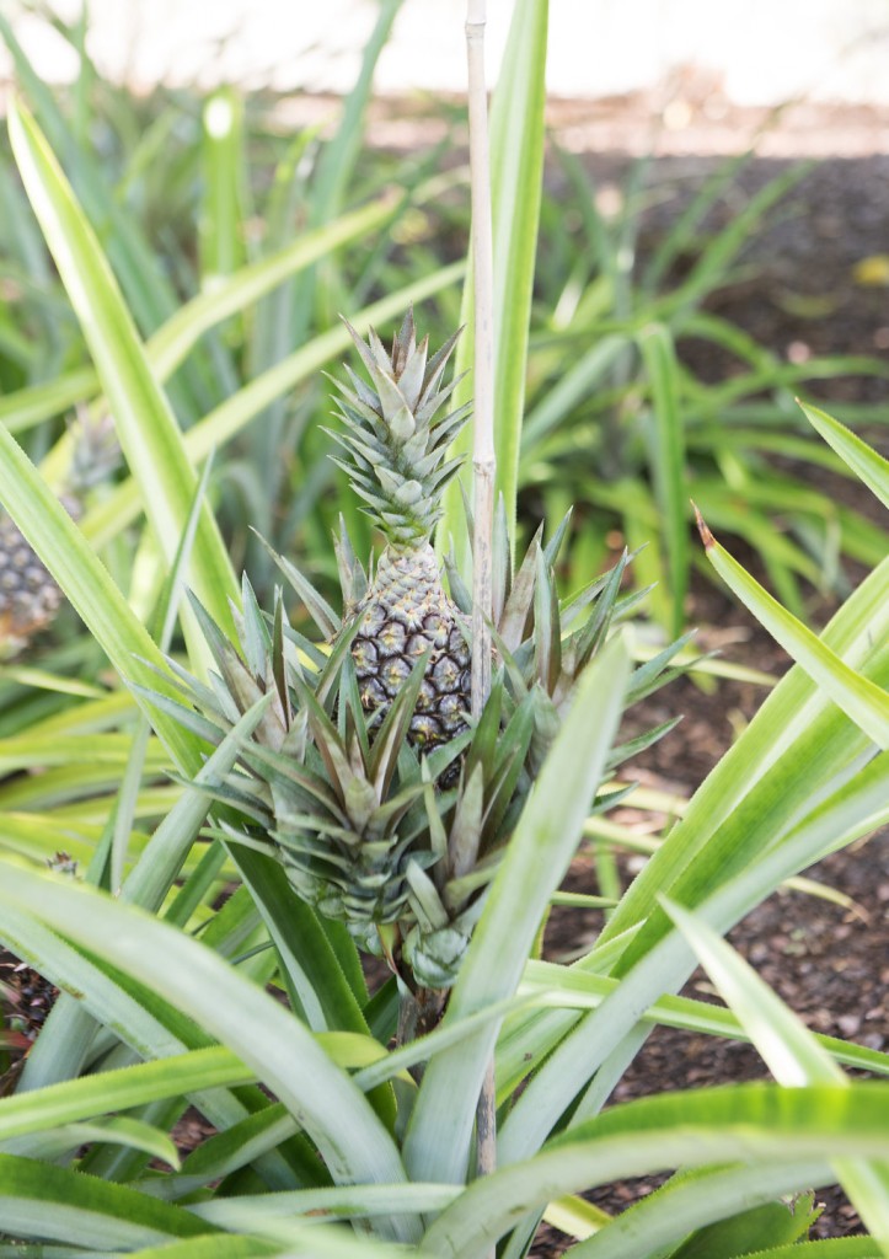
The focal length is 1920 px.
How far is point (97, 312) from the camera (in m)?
1.465
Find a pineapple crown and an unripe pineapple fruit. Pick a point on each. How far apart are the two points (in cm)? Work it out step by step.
Pineapple crown: pixel (401, 432), depth ≈ 103.4 cm
Unripe pineapple fruit: pixel (405, 519), depth ≈ 105.5 cm
Offset in the image plane ≈ 4.6 cm
Depth offset = 105.5 - 103.4 = 2.1 cm
Straight-line distance = √(offset in the image plane² + depth offset²) = √(4.6² + 2.1²) = 5.1 cm
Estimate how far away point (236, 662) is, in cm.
105.6
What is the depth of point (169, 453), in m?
1.419
